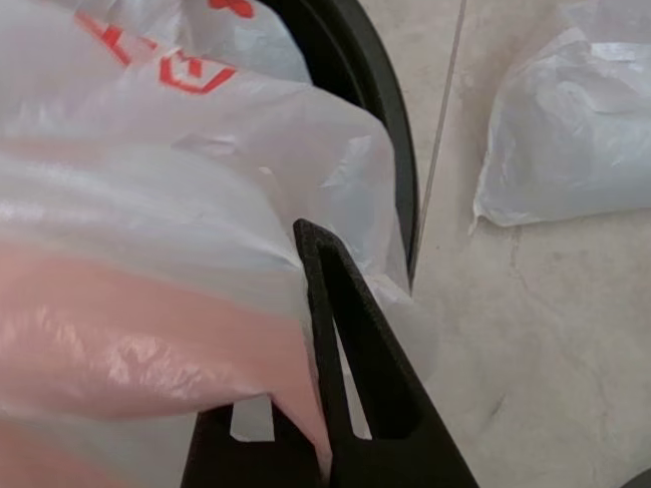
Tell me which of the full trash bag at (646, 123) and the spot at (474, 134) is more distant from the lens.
The spot at (474, 134)
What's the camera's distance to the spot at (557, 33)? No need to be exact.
17 in
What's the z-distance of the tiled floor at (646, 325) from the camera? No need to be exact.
19 in
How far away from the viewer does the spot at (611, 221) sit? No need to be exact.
19 in
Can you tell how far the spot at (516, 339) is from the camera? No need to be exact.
19 in
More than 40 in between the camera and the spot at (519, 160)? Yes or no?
No
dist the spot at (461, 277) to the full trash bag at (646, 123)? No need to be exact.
6 in
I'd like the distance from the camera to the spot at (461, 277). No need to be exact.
19 in
